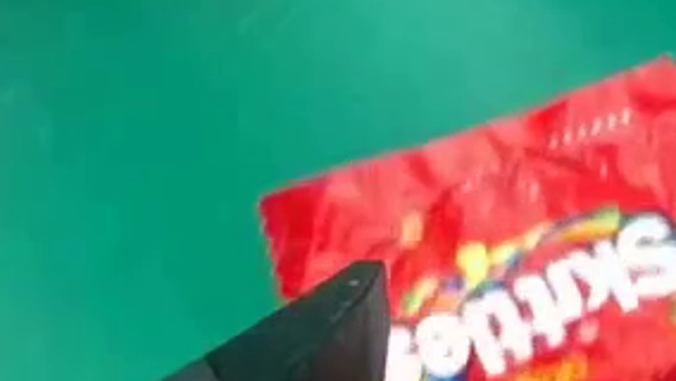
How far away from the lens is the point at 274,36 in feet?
0.570

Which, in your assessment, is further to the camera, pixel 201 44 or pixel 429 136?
pixel 201 44

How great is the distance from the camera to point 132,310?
0.546ft

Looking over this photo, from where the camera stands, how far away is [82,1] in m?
0.193

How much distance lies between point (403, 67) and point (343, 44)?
15 millimetres

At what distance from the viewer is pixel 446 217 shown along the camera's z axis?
0.480 feet

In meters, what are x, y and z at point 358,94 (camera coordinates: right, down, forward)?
(0.005, -0.020, 0.164)

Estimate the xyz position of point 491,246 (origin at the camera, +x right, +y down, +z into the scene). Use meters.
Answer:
(0.029, 0.010, 0.141)

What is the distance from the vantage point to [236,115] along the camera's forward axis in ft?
0.562

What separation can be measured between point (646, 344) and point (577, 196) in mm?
30

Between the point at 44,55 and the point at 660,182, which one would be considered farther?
the point at 44,55

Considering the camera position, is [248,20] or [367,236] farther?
[248,20]

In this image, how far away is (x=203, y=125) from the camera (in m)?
0.173

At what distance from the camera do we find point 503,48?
0.511 feet

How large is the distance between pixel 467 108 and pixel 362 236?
1.31 inches

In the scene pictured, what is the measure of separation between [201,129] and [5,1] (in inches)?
2.49

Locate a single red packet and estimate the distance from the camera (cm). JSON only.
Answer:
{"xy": [517, 317], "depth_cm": 13.6}

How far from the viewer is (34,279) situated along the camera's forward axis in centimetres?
17.6
